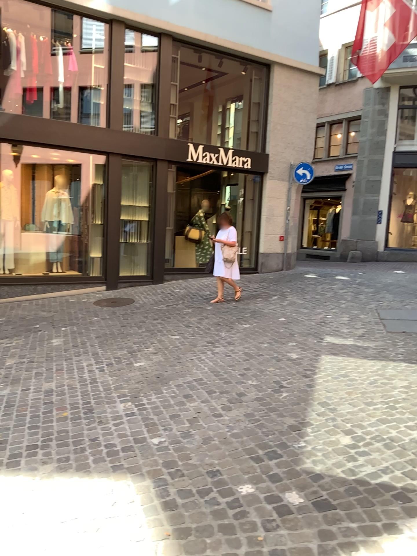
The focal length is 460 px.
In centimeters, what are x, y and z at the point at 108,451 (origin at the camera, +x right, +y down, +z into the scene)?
(-65, 113, 297)

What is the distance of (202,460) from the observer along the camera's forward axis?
2.82m

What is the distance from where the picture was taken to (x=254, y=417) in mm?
3393

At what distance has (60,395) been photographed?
3990 mm

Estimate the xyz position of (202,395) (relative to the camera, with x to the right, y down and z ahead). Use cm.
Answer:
(-6, 100, 388)

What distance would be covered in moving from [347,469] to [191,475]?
898mm

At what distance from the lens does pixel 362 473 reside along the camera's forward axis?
2592 mm

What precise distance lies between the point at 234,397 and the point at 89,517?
5.53 ft

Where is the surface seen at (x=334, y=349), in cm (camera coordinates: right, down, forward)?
(134, 78, 494)

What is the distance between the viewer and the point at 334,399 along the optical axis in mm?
3613

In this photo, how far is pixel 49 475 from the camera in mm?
2725

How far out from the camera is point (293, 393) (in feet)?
12.5

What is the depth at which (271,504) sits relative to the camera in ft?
7.78

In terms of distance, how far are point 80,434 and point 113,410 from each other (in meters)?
0.42

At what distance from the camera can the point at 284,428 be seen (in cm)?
319
